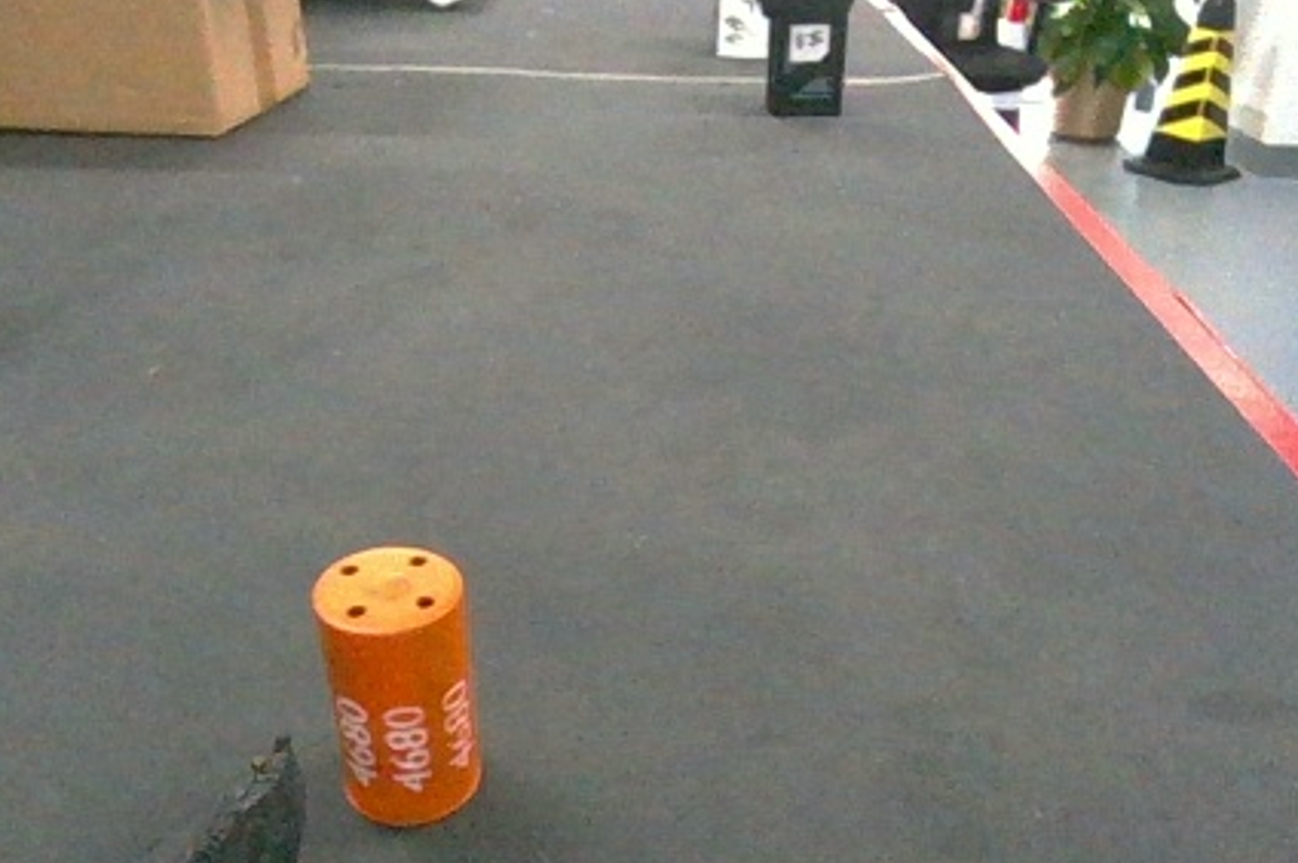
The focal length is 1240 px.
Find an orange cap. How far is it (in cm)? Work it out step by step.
Pixel: (399, 690)
Edges: (380, 549), (426, 824)
Size in pixels = sqrt((426 - 380)^2 + (824 - 549)^2) = 279 px
Real size ≈ 9.0 cm
Depth = focal length * real size / size in pixels = 1240 * 9.0 / 279 = 40.0 cm
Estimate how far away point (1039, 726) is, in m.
0.448
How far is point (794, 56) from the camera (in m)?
1.265
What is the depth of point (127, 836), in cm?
39.1
